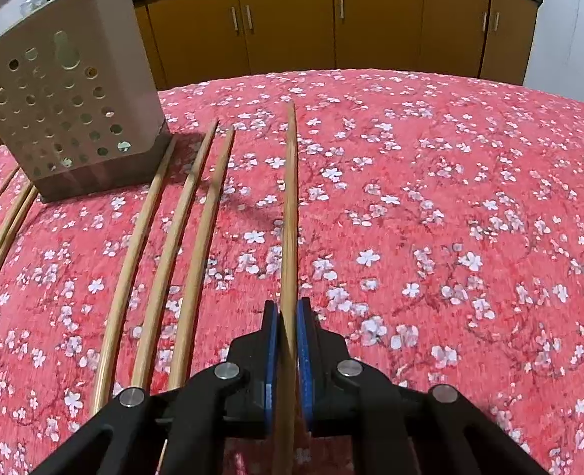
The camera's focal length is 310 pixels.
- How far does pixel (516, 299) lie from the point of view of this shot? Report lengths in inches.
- About 4.8 inches.
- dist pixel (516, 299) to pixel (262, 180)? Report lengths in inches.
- Approximately 6.4 inches.
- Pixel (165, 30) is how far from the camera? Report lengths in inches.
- Approximately 38.8 inches.
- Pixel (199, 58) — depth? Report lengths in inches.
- The depth is 43.9 inches.
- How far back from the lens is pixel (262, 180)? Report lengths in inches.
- Roughly 7.5 inches from the viewpoint.
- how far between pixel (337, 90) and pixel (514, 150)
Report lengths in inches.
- Around 6.8 inches.
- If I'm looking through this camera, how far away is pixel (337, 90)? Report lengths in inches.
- Around 10.6 inches.
